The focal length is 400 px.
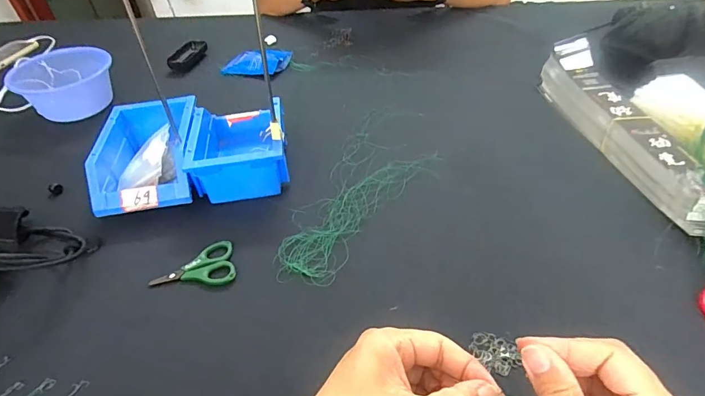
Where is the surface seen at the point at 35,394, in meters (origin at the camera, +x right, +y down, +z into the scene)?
(-0.302, 0.187, 0.365)

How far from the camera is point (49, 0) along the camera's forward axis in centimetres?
206.6

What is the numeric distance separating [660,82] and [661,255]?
30.0 centimetres

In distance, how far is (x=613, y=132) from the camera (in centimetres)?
55.6

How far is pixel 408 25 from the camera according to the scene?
0.937 m

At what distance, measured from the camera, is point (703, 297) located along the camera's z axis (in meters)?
0.413

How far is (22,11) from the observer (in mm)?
1917

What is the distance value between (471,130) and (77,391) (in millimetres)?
598

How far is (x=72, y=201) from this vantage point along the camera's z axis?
587 millimetres

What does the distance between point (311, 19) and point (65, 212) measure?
2.420 ft

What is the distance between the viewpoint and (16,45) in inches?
37.29

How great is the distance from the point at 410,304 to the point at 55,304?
0.400 metres

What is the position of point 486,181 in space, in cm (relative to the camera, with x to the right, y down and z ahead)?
(18.7, -2.3, 57.1)

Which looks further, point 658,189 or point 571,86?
point 571,86

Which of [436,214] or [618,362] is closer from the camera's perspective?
[618,362]

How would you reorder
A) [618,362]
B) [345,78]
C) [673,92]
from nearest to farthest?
[618,362], [673,92], [345,78]

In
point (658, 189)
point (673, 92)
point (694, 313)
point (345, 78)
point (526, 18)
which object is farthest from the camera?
point (526, 18)

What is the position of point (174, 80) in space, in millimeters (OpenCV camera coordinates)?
(-364, -239, 794)

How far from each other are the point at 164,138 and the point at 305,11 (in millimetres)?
666

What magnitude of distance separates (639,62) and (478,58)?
0.257 m

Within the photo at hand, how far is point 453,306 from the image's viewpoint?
0.453 m

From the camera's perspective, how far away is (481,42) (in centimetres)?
83.6

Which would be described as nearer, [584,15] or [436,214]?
[436,214]
